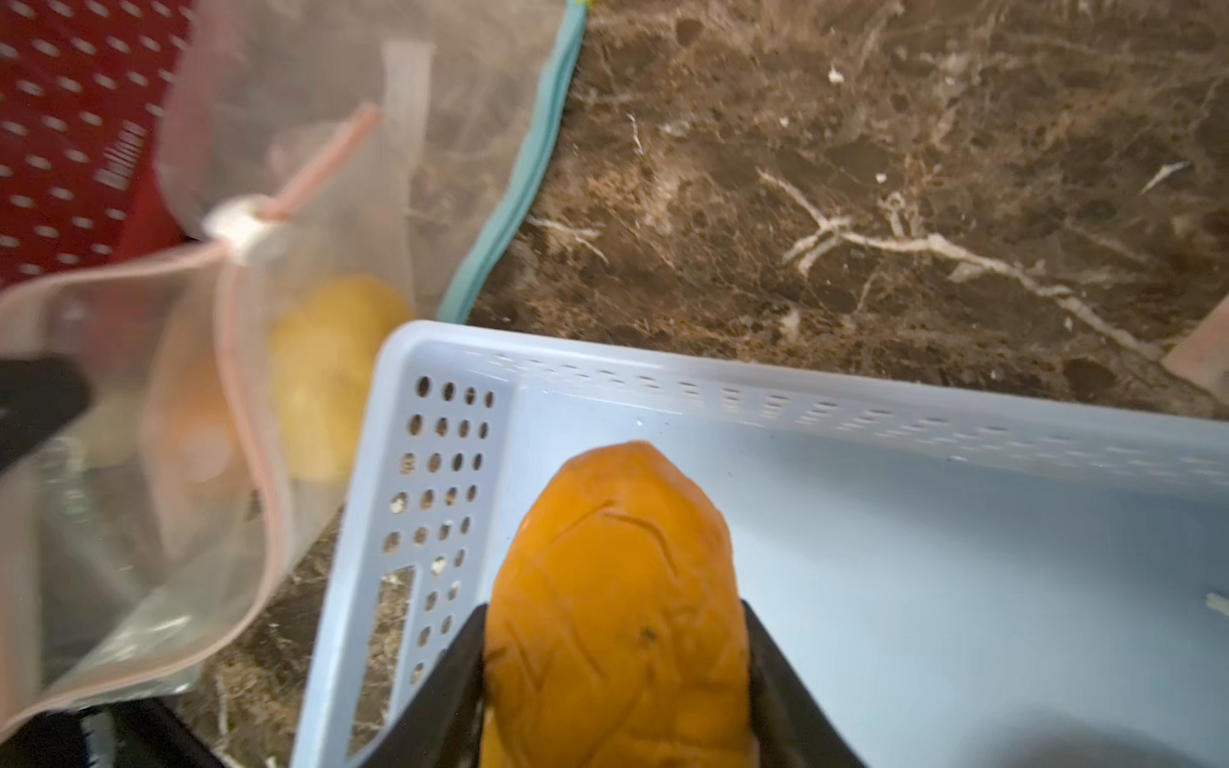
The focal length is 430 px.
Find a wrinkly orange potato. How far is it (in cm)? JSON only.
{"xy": [616, 651], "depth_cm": 6.7}
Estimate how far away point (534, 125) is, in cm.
25.5
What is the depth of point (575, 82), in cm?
26.0
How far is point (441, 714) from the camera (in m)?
0.065
